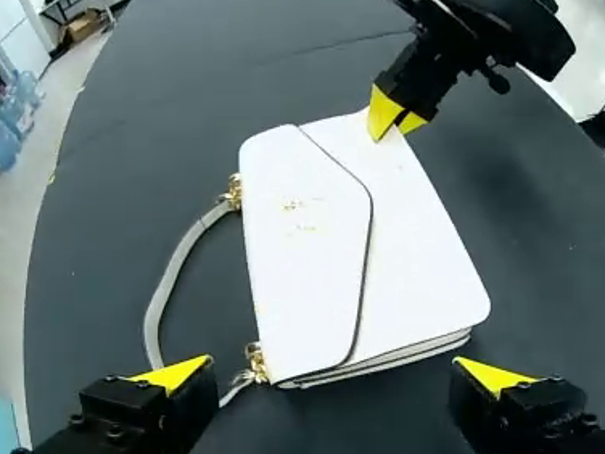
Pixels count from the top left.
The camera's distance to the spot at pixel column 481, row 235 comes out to 9.9 inches.
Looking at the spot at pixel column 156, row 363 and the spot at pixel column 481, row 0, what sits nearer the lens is the spot at pixel column 481, row 0.
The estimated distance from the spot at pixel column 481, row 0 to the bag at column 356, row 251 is 6.7 inches.
